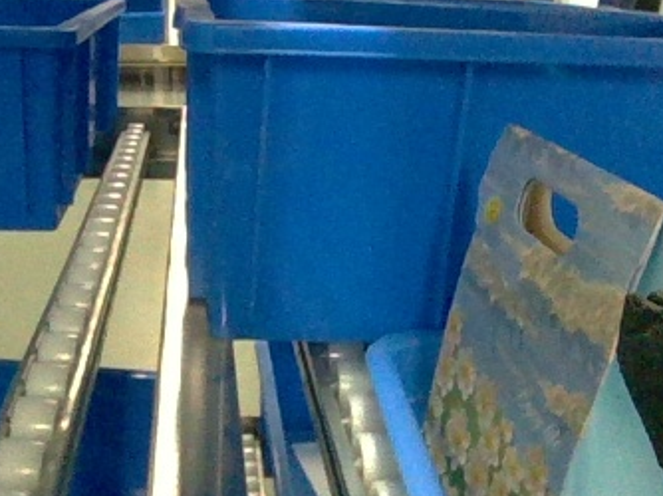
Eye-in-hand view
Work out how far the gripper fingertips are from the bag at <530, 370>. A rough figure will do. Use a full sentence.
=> The bag at <530, 370> sits 216 mm from the gripper's fingertips.
